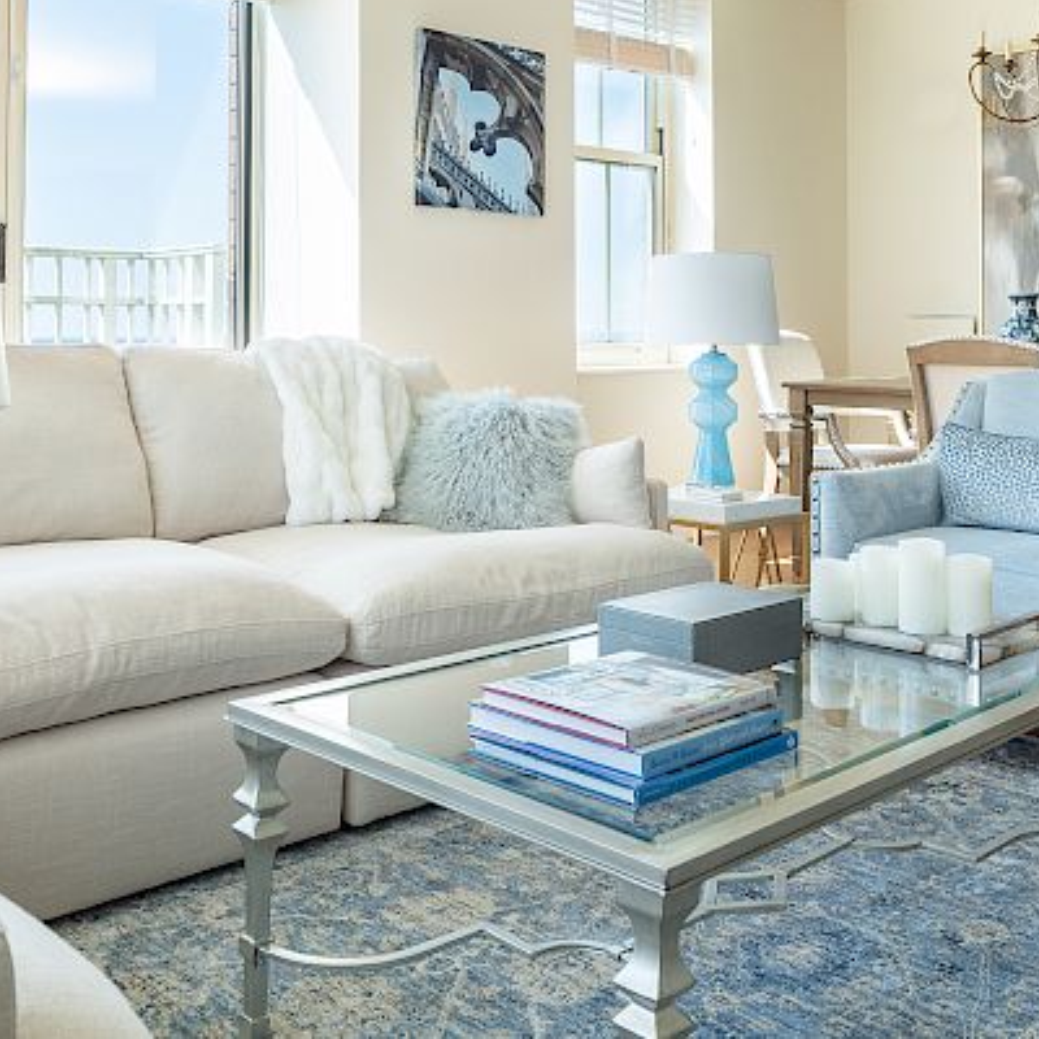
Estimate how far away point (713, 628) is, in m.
1.67
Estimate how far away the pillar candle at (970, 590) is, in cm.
194.4
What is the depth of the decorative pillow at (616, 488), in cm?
309.4
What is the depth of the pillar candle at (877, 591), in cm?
203.9
